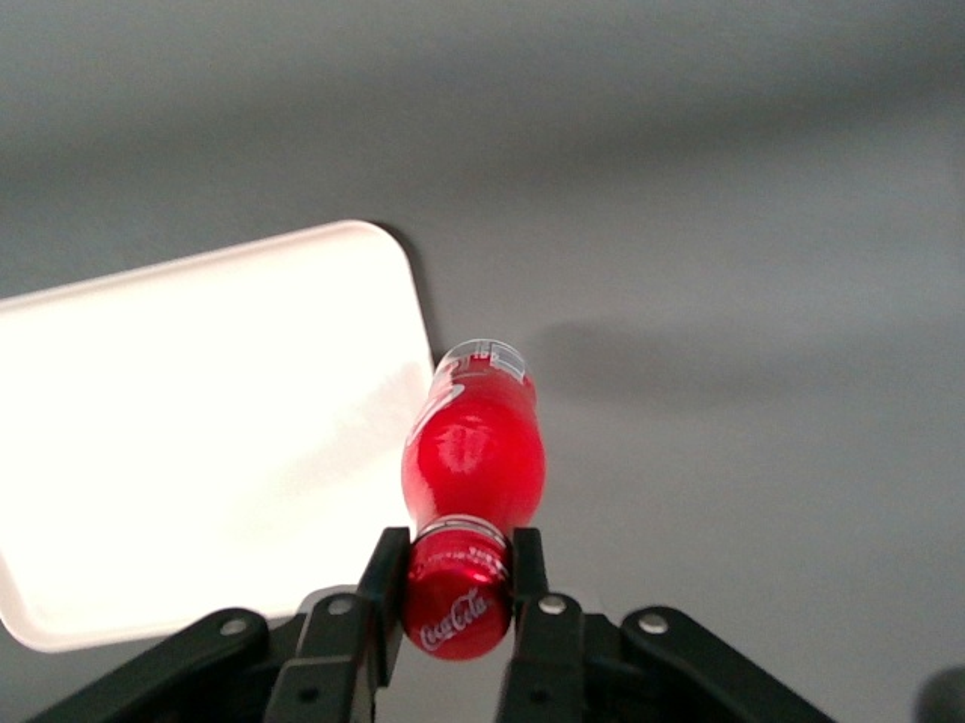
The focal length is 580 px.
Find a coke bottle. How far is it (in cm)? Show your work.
Location: (474, 460)
Endpoints: (406, 499), (539, 499)
Span in pixels = 539 − 406 = 133 px
Real span ≈ 4.1 cm
Depth = focal length × real span ÷ span in pixels = 580 × 4.1 ÷ 133 = 17.9 cm
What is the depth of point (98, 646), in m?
0.452
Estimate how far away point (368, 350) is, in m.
0.388
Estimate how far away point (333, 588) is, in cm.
42.8
